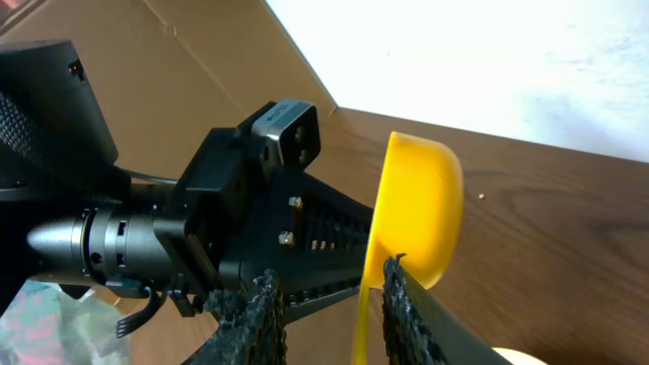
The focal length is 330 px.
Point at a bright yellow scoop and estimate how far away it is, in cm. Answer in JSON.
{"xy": [418, 208], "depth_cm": 11.4}
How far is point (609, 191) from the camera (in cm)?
37.9
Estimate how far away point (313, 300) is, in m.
0.146
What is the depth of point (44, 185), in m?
0.138
